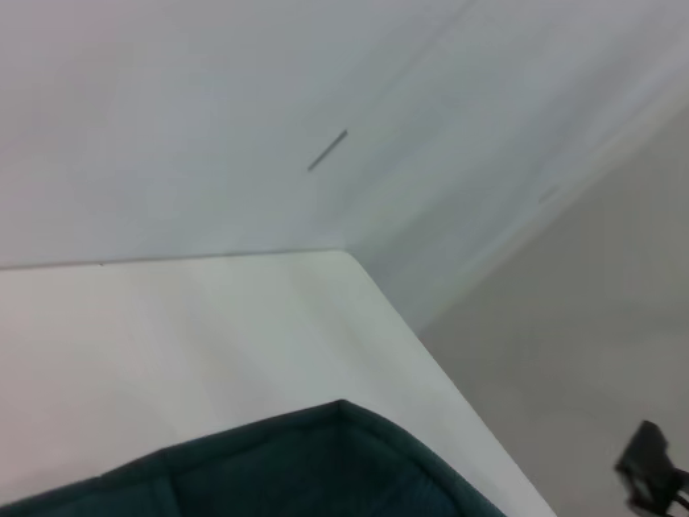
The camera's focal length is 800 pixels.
<question>Let me know the depth of the spot at column 432, row 158. (Unit: millimetres) Reply in plain English.</question>
<answer>Somewhere near 764mm.</answer>
<question>Find which of the spot at column 66, row 420 and the spot at column 648, row 193 lies farther from the camera. Reply in plain English.</question>
<answer>The more distant is the spot at column 648, row 193.</answer>
<question>Who is nearer to the camera, the spot at column 250, row 276 or the spot at column 9, row 480? Reply in plain English.</question>
<answer>The spot at column 9, row 480 is the nearer one.</answer>
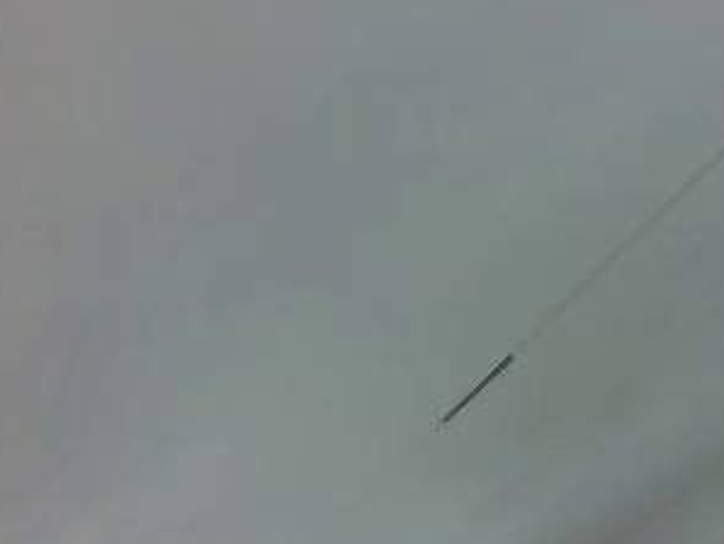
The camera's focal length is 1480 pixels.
<question>Let me know the depth of the spot at column 543, row 18. (Unit: millimetres) Reply in plain English.</question>
<answer>Somewhere near 441mm.</answer>
<question>Find which of the spot at column 397, row 66 and the spot at column 178, row 406 lies farther from the camera. Reply in plain English.</question>
<answer>The more distant is the spot at column 178, row 406.</answer>
<question>Who is nearer to the camera, the spot at column 317, row 508 or the spot at column 426, row 81? Reply in plain English.</question>
<answer>The spot at column 426, row 81 is the nearer one.</answer>
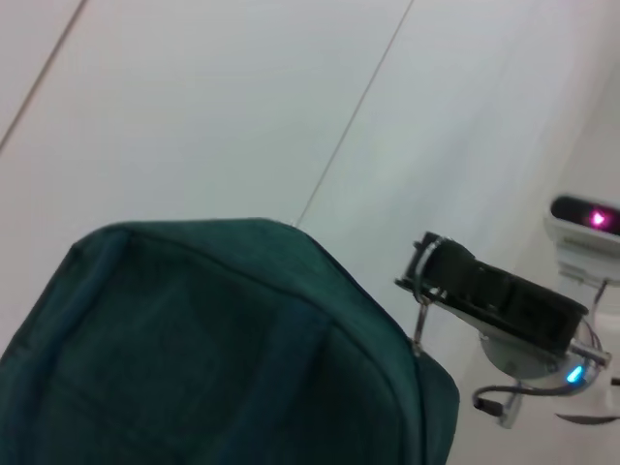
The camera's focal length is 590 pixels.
<question>Let me know the depth of the spot at column 564, row 61. (Unit: millimetres) Reply in plain English.</question>
<answer>Somewhere near 1279mm.</answer>
<question>Find which of the spot at column 270, row 47 and the spot at column 134, row 100 lies farther from the camera. Reply in plain English.</question>
<answer>The more distant is the spot at column 270, row 47.</answer>
<question>Who is nearer to the camera, the spot at column 326, row 46 or the spot at column 435, row 230? Reply in plain English.</question>
<answer>The spot at column 326, row 46 is the nearer one.</answer>
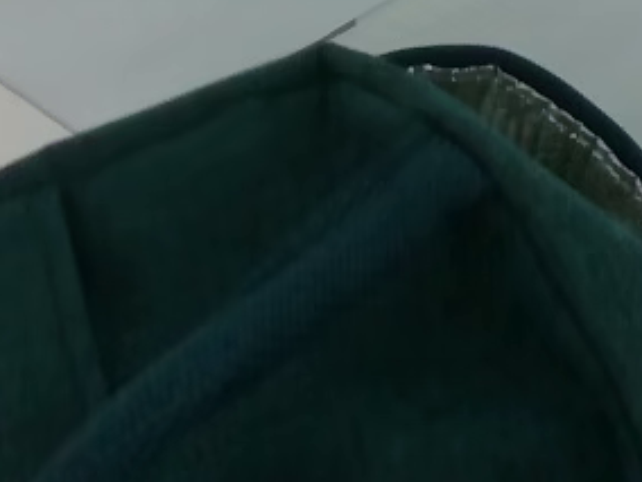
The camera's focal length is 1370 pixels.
<question>Let me know the depth of the spot at column 365, row 10. (Unit: millimetres) Reply in plain English.</question>
<answer>Somewhere near 665mm.</answer>
